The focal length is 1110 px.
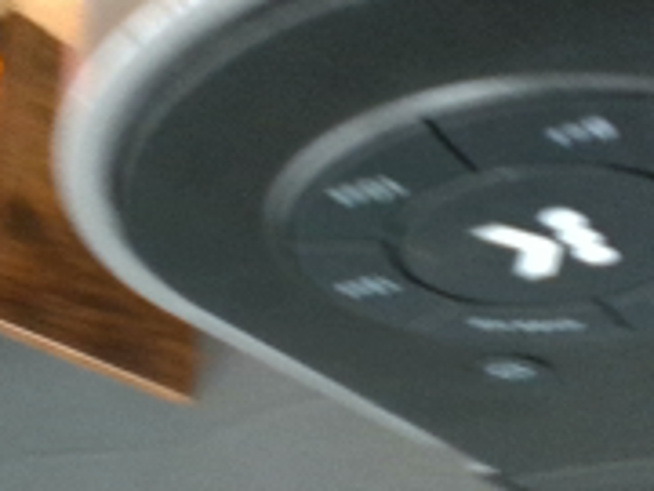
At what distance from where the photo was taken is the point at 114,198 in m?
0.134

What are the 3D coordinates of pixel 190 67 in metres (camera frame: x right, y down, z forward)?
(-0.014, -0.018, 0.110)

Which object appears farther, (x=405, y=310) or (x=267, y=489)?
(x=267, y=489)

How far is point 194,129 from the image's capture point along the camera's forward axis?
0.120m

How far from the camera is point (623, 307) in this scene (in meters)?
0.158

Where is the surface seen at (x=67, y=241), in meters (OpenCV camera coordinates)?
(-0.136, -0.002, 0.585)

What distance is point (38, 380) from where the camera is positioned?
689 mm

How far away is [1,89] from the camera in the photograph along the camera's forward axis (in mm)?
574

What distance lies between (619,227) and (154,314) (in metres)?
0.511

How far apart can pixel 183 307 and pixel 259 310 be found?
1.1 centimetres

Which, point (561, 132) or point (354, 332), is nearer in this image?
point (561, 132)

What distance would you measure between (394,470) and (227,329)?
14.41 inches

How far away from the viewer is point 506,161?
123 millimetres

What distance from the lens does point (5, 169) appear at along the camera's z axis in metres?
0.562

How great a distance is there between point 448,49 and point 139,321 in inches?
20.79

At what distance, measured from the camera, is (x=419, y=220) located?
5.35 inches

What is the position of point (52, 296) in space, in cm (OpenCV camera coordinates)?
(-13.9, 2.6, 56.8)

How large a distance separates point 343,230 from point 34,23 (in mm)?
504

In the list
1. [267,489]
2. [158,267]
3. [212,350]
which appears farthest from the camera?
[212,350]

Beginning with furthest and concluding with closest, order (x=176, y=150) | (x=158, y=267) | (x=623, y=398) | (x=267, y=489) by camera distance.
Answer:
(x=267, y=489) > (x=623, y=398) > (x=158, y=267) > (x=176, y=150)

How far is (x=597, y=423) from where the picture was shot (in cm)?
21.0
